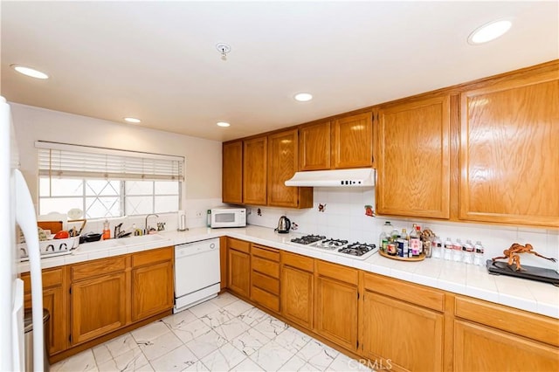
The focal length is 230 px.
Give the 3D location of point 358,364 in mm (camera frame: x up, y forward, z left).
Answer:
(-1532, 1973, -678)

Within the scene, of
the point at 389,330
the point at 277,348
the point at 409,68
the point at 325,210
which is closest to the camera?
the point at 409,68

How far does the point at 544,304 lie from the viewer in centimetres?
126

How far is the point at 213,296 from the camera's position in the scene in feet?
10.2

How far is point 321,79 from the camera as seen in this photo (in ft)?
5.44

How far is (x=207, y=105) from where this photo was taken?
217 cm

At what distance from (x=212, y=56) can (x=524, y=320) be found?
7.76ft

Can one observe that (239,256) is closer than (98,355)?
No

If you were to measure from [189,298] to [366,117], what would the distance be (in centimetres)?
288

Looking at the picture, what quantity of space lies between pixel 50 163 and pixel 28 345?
170cm

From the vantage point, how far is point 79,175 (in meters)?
2.53

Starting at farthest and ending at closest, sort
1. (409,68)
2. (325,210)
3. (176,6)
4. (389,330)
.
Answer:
(325,210) → (389,330) → (409,68) → (176,6)

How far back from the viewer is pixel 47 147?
231 cm

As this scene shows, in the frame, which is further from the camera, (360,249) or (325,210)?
(325,210)

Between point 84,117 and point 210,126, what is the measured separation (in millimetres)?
1336

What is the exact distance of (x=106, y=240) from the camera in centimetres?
262

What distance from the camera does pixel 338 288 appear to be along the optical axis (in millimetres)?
2119

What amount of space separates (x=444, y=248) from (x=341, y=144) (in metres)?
1.32

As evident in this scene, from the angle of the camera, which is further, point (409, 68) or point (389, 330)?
point (389, 330)

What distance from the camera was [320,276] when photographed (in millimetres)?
2250

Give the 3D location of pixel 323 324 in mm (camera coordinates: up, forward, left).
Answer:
(-1343, 2230, -428)

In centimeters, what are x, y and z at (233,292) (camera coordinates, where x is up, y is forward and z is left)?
(-148, 321, 64)

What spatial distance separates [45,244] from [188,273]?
135cm
